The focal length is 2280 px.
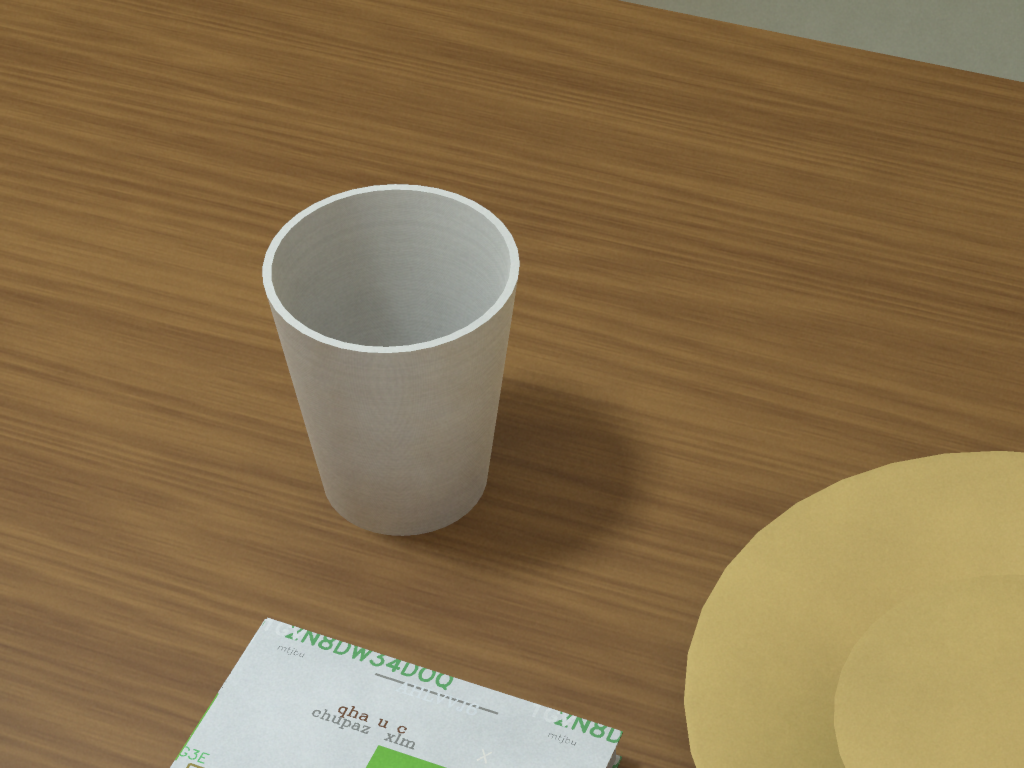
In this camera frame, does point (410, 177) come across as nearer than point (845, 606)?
No

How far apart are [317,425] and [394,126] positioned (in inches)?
9.60

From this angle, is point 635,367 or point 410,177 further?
point 410,177

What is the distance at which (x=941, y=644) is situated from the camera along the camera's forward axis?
784 millimetres

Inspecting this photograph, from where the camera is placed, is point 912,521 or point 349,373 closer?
point 349,373

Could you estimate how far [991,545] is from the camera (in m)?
0.812

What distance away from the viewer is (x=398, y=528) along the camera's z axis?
32.54 inches

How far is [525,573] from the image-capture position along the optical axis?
816 mm

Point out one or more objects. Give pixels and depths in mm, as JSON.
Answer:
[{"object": "cup", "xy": [396, 401], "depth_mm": 769}]

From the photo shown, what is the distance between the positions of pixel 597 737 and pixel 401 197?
205 millimetres

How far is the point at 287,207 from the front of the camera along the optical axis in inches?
38.04

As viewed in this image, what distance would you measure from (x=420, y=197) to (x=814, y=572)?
192 millimetres

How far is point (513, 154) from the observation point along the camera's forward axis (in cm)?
99.0

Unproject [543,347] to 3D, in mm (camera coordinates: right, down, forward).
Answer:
(12, -14, 901)

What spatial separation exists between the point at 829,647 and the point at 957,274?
21.3 centimetres

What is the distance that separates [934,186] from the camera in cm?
97.0

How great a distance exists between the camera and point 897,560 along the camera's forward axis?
31.75 inches

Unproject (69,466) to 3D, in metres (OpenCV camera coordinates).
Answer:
(-0.166, 0.031, 0.858)
